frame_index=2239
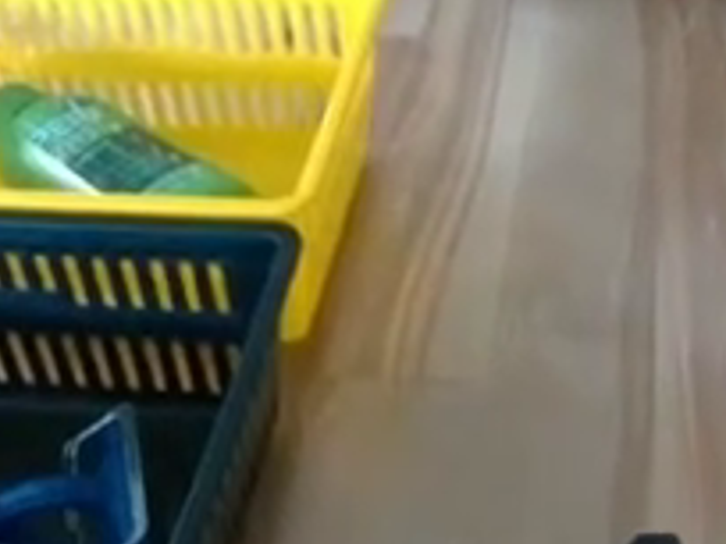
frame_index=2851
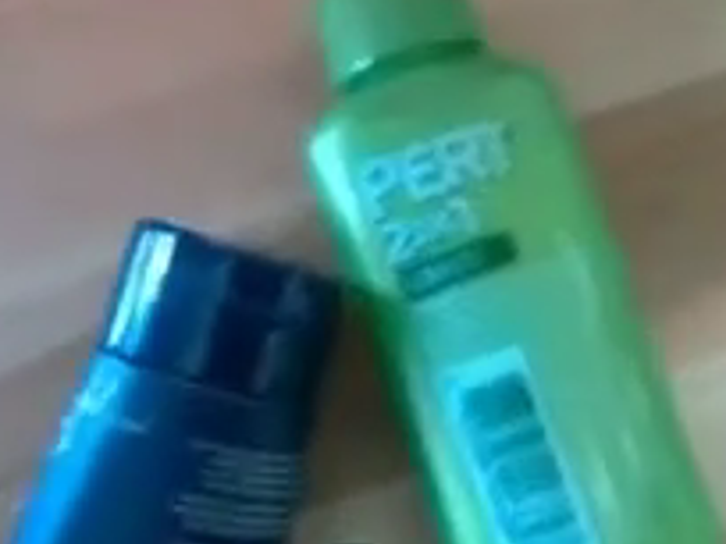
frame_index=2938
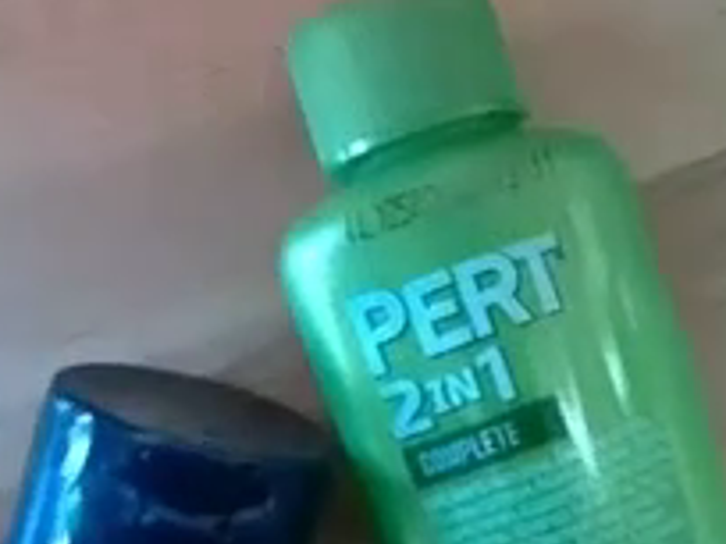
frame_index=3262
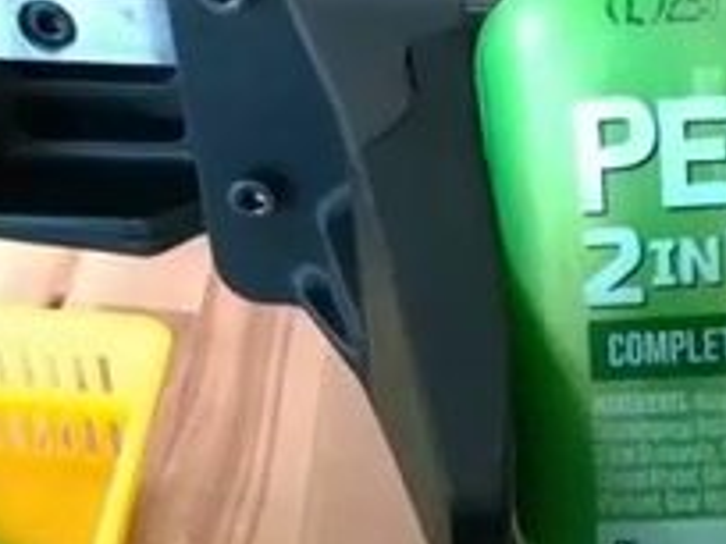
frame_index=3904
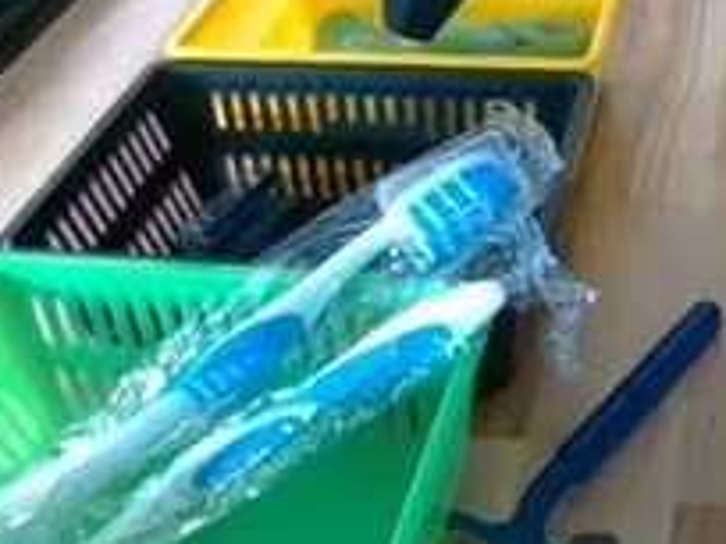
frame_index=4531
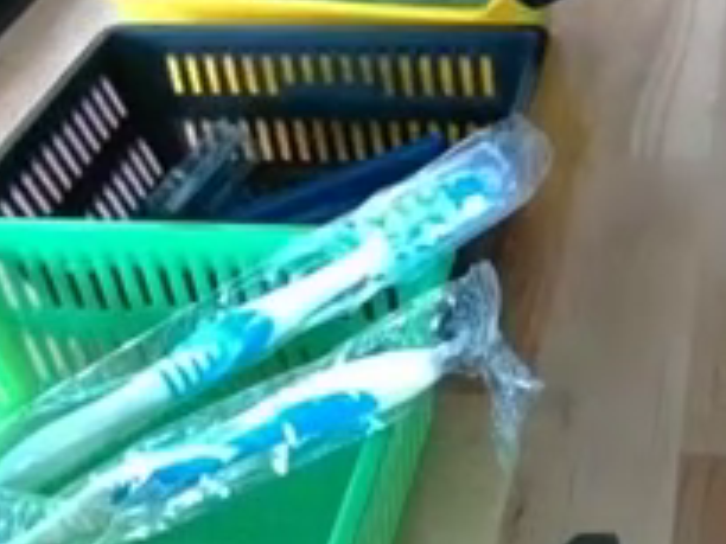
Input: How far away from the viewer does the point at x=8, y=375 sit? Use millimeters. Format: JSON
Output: {"estimate_mm": 354}
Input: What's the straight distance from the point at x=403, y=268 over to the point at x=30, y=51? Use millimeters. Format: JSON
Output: {"estimate_mm": 324}
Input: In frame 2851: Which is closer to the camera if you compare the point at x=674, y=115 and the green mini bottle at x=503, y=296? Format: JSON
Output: {"estimate": "green mini bottle at x=503, y=296"}
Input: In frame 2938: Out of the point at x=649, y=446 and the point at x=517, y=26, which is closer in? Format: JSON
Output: {"estimate": "point at x=649, y=446"}
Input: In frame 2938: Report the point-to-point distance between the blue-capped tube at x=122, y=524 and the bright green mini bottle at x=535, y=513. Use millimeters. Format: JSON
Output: {"estimate_mm": 37}
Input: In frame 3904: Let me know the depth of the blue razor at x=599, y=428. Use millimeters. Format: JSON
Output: {"estimate_mm": 311}
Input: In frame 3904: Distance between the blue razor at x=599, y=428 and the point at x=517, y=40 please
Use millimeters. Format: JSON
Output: {"estimate_mm": 207}
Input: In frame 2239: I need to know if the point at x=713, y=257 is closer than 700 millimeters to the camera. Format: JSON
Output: {"estimate": true}
